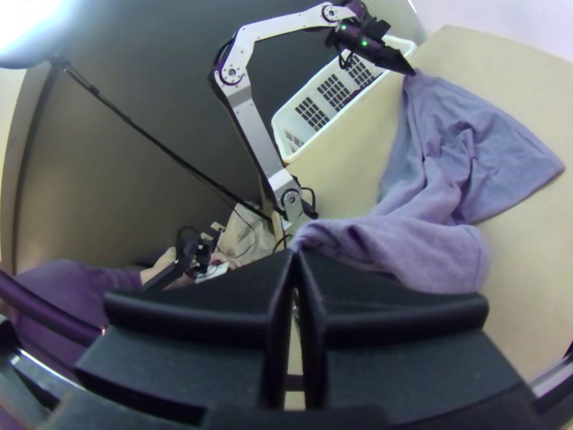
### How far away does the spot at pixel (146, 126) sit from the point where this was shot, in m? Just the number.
1.53

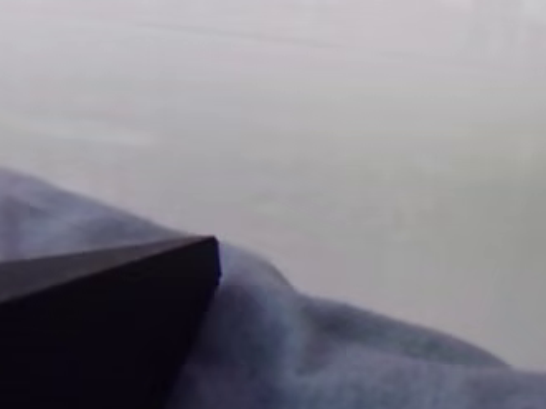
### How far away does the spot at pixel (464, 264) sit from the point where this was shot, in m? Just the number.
0.54

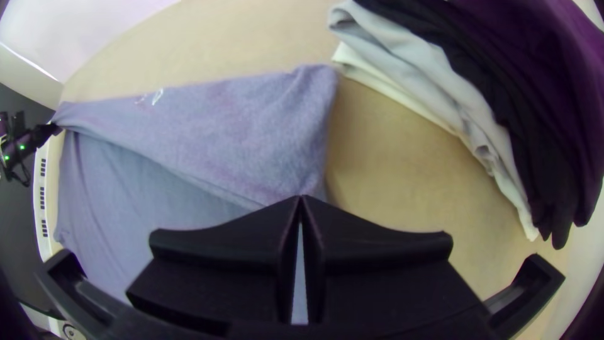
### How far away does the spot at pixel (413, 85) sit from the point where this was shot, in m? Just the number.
0.15

